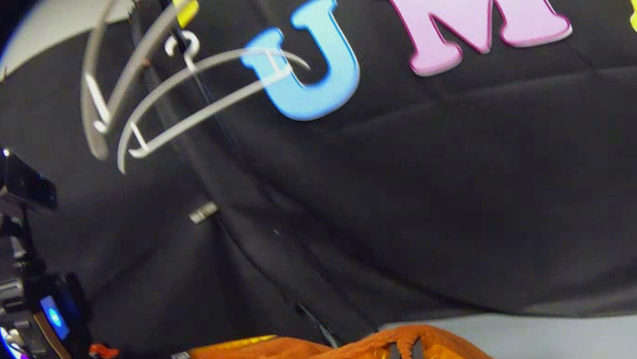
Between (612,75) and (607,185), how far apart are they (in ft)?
0.951

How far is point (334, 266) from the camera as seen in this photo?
3.389 feet

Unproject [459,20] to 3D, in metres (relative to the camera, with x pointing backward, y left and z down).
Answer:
(-0.444, -0.239, -0.357)

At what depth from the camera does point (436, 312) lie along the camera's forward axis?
0.964 m

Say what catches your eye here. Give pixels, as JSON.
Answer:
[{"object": "jacket", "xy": [290, 357]}]

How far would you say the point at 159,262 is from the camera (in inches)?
40.48

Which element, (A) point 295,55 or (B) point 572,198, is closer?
(B) point 572,198

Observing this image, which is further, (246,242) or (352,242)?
(246,242)

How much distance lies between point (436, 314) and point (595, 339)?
0.655m

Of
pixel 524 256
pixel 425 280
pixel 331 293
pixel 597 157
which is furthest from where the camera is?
pixel 331 293

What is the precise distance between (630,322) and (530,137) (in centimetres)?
92.0

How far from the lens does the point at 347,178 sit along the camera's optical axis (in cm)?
76.6

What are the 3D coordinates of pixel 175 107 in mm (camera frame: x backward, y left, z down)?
(-1024, 575, -316)

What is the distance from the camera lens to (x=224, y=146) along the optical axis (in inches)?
38.73

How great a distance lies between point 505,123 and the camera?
495 millimetres

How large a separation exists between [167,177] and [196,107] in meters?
0.345

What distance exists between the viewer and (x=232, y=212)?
1.131 meters

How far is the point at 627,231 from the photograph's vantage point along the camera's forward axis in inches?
16.53
